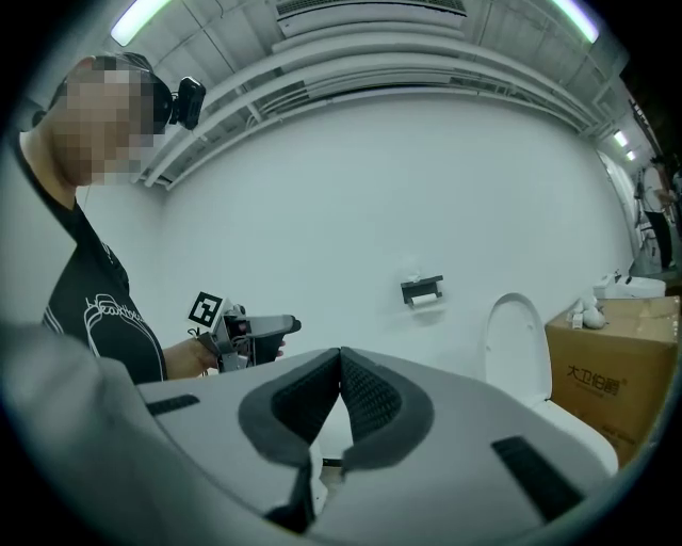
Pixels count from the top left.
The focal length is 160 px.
camera to the spot at (x=428, y=229) distance pls
Answer:
Around 72.9 centimeters.
Would you say the spot at (x=450, y=369) is behind the spot at (x=263, y=236), depth-wise, from the camera's view? Yes or no?
Answer:
No
From this vantage point, how far off is the spot at (x=196, y=217)?
Answer:
About 102.4 centimeters from the camera.
